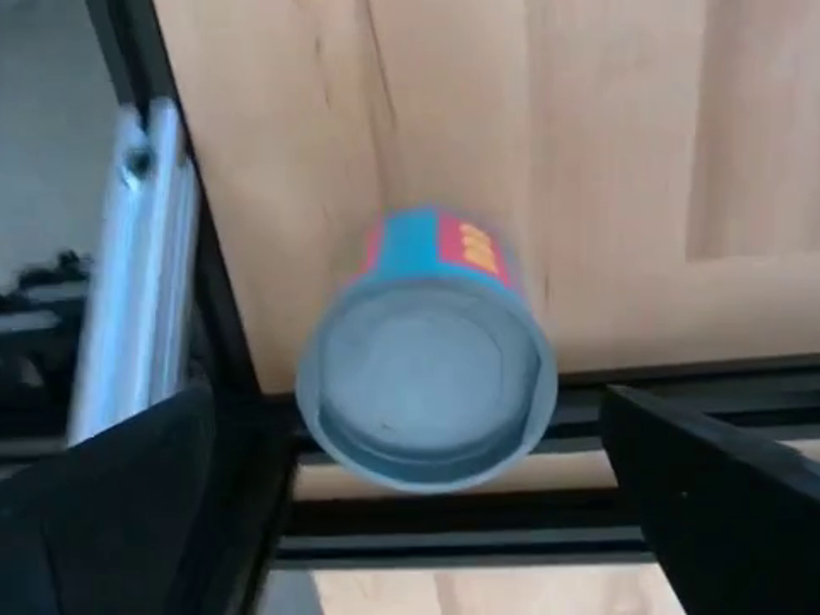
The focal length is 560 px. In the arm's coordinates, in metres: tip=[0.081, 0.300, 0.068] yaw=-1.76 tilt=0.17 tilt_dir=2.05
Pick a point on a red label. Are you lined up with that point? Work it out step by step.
Red label: at (477, 248)
Spot straight below the gripper: (424, 333)
Offset right in the picture: about 0.011 m
Offset up in the picture: about 0.014 m
Picture right, in the arm's axes = (cos(yaw), sin(yaw)) = (cos(-1.76), sin(-1.76)) = (-0.188, -0.982)
Picture up, in the arm's axes = (-sin(yaw), cos(yaw)) = (0.982, -0.188)
Move = offset right * picture right + offset up * picture up = 0.011 * (-0.188, -0.982) + 0.014 * (0.982, -0.188) = (0.012, -0.013) m
Goal = tip + move = (0.081, 0.300) + (0.012, -0.013) = (0.093, 0.287) m
Length of the move = sqrt(0.012^2 + (-0.013)^2) = 0.018 m
Lined up (within 0.02 m)? 0.018 < 0.02, so yes
